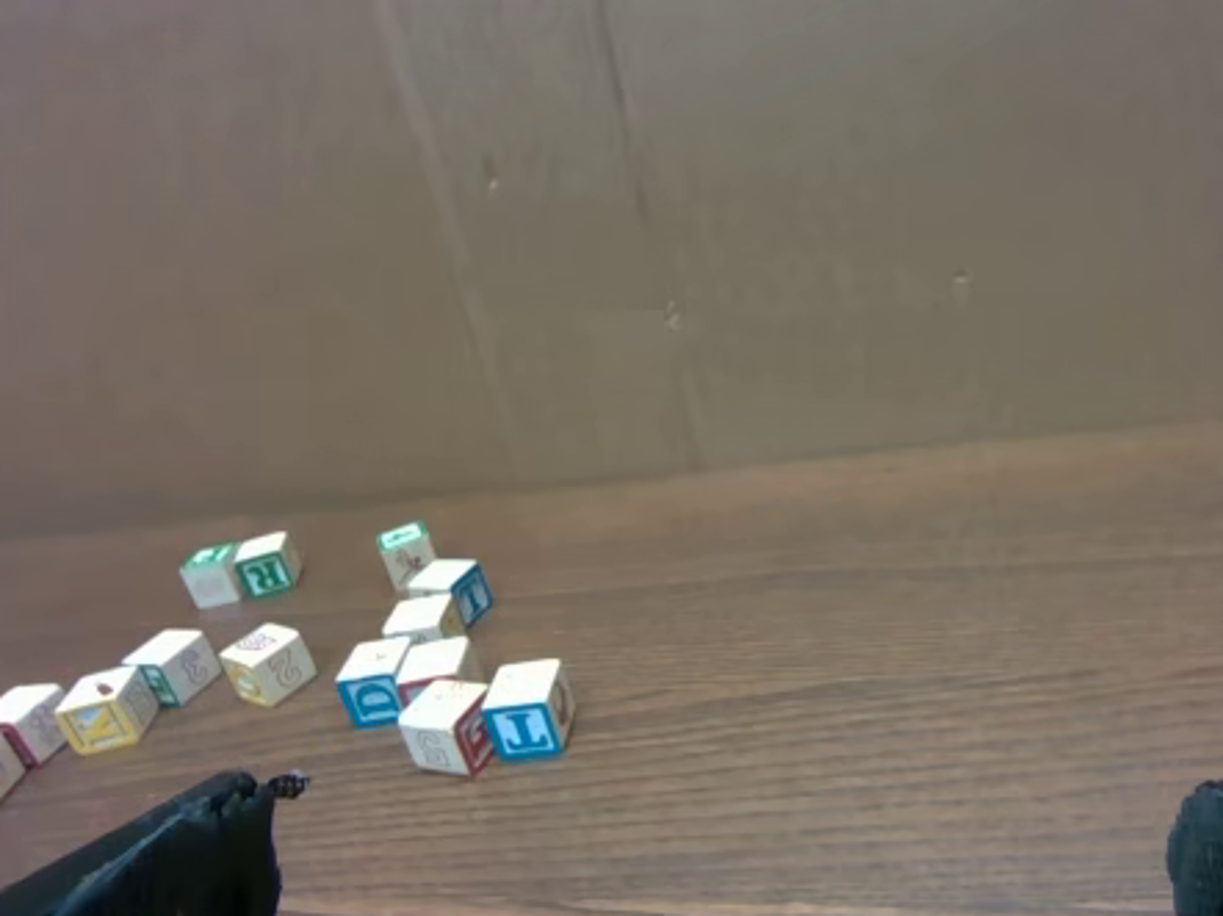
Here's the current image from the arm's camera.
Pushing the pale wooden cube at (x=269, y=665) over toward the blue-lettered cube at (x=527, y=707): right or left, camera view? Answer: Right.
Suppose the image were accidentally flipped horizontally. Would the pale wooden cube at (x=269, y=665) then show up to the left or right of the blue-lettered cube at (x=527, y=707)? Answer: Right.
